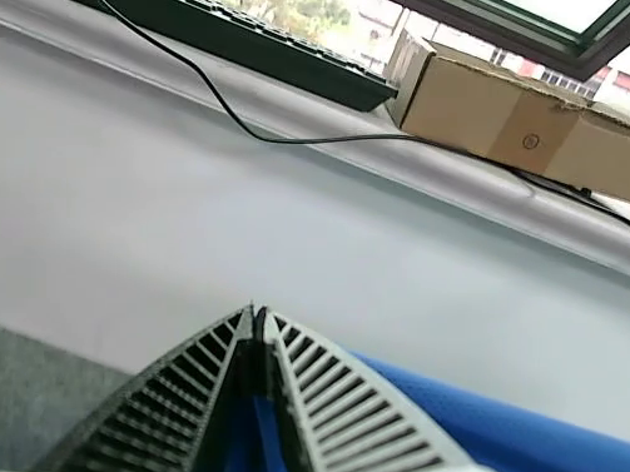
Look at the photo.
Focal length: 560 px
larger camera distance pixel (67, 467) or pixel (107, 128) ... pixel (107, 128)
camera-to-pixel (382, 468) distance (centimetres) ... 8.3
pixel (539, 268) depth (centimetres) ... 42.8
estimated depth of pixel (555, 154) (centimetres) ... 39.2
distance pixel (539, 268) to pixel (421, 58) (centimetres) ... 17.6
